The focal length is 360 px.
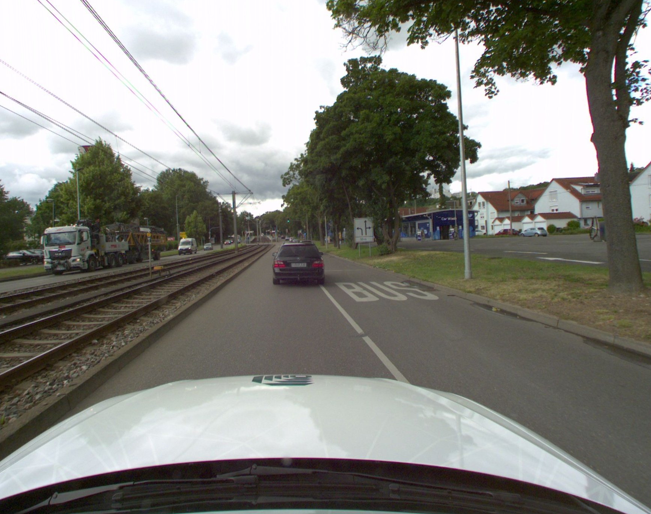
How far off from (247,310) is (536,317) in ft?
18.3

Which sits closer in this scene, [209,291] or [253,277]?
[209,291]

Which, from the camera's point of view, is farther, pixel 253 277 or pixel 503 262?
pixel 253 277

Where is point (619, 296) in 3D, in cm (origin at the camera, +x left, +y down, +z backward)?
(-501, 65, -712)

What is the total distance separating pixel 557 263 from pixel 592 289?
4989mm

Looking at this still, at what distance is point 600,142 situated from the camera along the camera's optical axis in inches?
285

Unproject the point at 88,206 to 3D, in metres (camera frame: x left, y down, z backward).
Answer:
(21.07, -4.33, -29.48)

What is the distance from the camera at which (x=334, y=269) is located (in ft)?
62.8

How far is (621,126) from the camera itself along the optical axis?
23.6 ft

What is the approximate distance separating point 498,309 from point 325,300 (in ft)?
12.4

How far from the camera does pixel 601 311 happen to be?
21.7 ft

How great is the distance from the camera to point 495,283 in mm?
10237

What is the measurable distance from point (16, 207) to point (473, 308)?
3491 cm

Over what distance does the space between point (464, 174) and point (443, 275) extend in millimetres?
3326

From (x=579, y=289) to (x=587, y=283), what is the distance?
4.32 feet

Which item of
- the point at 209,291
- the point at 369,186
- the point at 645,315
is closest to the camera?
the point at 645,315

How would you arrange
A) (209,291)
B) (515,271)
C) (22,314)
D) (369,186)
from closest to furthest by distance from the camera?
(22,314) < (209,291) < (515,271) < (369,186)

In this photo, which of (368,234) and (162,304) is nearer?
(162,304)

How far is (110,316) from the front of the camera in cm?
721

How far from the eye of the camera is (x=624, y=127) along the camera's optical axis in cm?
730

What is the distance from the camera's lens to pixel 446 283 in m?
11.2

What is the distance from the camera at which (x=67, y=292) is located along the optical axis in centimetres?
1153

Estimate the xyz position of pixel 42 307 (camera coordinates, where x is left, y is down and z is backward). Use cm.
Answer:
(696, 125, -817)
